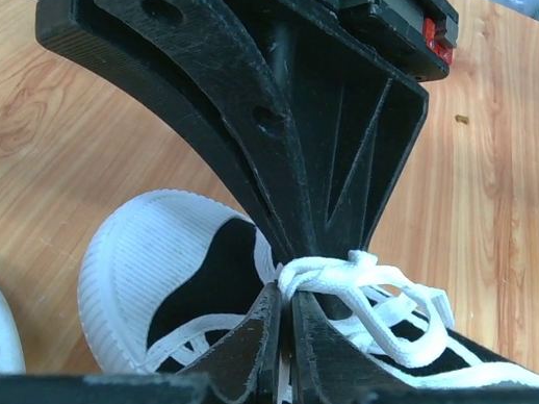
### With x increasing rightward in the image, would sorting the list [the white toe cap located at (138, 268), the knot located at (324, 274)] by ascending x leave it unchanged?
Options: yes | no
yes

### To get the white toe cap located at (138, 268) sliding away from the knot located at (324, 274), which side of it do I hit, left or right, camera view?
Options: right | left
right

